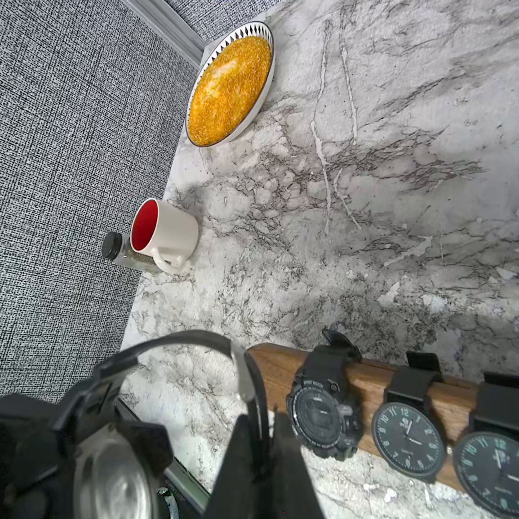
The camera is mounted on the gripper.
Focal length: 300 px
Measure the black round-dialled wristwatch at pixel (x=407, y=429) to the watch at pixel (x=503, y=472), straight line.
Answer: about 4.5 cm
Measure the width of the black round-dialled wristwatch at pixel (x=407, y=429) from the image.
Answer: about 3.7 cm
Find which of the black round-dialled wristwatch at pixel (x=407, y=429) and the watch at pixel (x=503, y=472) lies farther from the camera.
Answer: the black round-dialled wristwatch
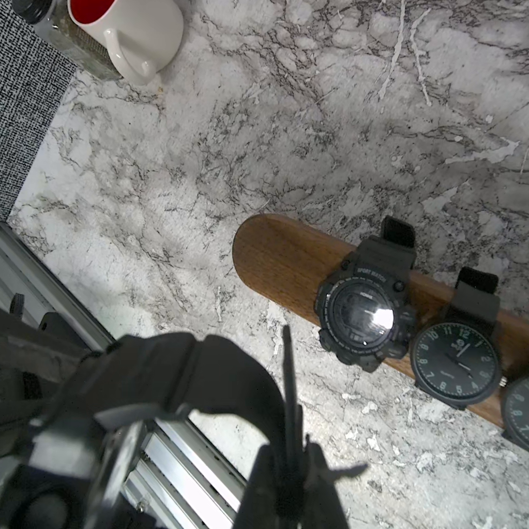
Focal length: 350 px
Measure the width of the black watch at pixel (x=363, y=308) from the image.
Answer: about 4.7 cm
